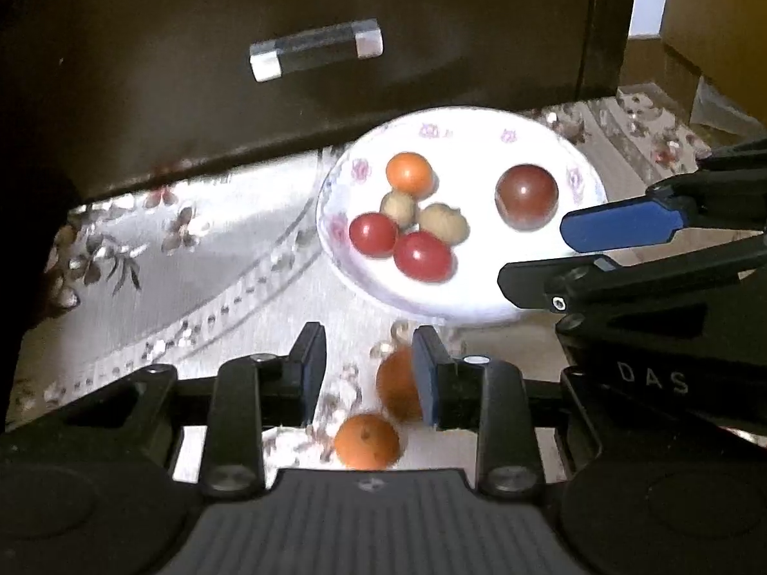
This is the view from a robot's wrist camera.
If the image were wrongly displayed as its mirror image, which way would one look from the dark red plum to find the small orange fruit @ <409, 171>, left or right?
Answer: right
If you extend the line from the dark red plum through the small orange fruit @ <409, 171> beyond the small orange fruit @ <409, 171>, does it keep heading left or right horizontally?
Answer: left
